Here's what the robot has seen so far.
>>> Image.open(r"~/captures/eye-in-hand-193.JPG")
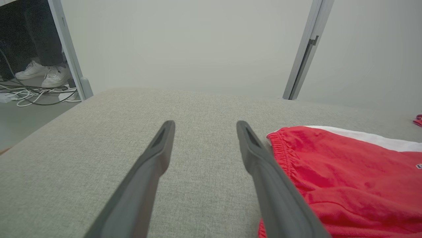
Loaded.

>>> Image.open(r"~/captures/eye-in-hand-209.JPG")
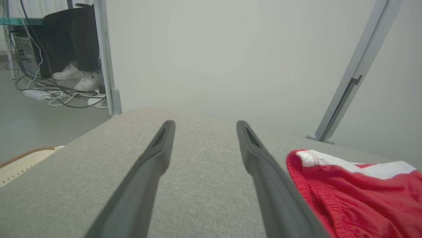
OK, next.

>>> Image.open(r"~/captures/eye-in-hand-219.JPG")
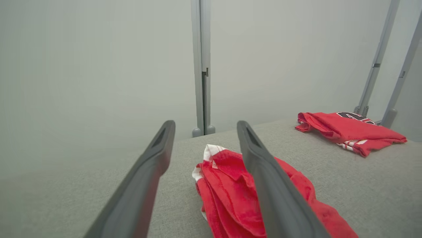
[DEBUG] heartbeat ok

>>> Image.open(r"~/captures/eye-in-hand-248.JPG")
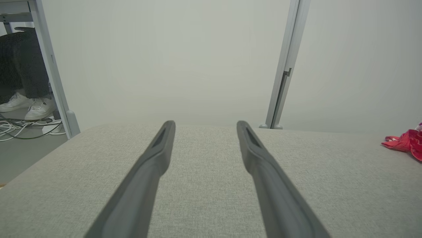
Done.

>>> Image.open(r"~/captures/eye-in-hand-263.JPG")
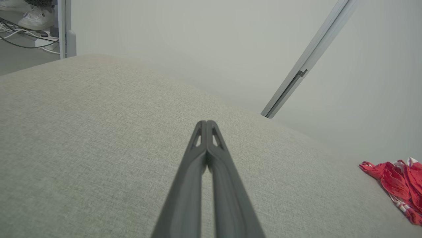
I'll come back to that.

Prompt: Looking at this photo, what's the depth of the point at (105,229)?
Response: 14.3cm

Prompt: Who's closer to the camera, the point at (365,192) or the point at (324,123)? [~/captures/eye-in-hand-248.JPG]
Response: The point at (365,192)

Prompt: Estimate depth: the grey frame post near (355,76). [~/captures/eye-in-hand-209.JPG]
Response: 54.8cm

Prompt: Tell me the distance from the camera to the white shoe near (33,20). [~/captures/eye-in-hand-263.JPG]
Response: 105.5cm

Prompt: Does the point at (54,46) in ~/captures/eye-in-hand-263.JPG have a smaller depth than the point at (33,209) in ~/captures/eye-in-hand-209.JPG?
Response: No

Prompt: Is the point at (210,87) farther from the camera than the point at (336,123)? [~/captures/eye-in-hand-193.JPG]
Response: Yes

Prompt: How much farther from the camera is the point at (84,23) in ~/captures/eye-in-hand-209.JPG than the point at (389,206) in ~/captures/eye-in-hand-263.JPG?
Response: 85.6cm

